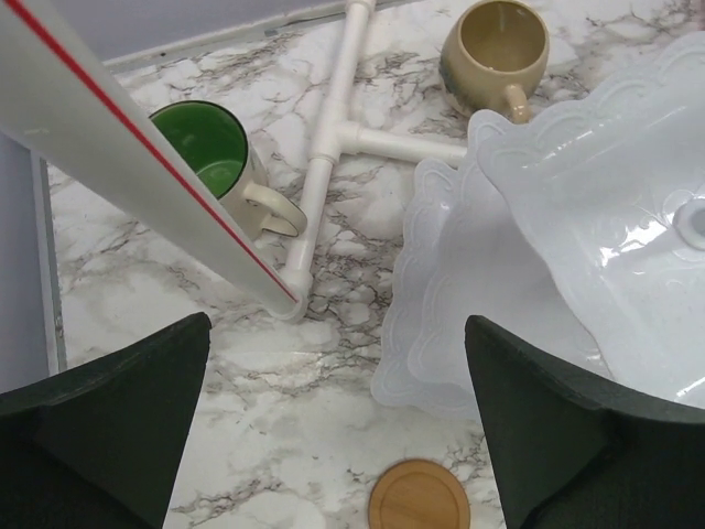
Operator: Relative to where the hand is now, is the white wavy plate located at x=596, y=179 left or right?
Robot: right
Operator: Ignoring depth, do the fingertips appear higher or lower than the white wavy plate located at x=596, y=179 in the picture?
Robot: lower
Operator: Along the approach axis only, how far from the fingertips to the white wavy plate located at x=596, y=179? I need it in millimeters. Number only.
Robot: 64
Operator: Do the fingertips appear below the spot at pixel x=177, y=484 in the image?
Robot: no
